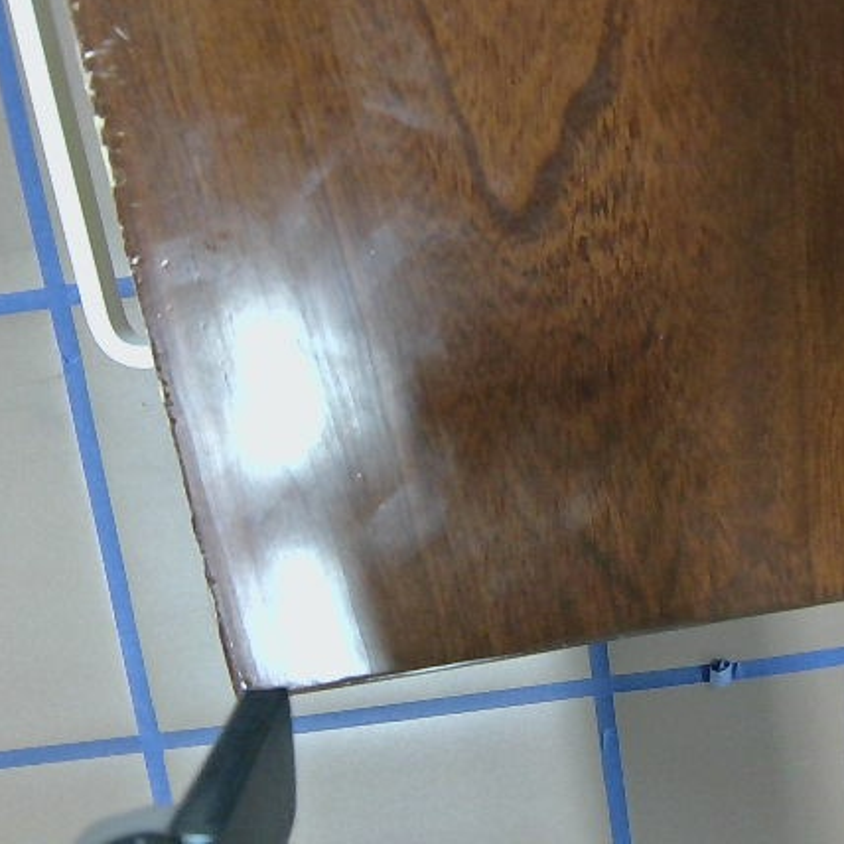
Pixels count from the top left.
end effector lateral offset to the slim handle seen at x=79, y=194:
14.3 centimetres left.
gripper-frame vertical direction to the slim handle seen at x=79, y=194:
Up.
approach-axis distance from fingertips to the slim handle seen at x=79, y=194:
13.5 centimetres.
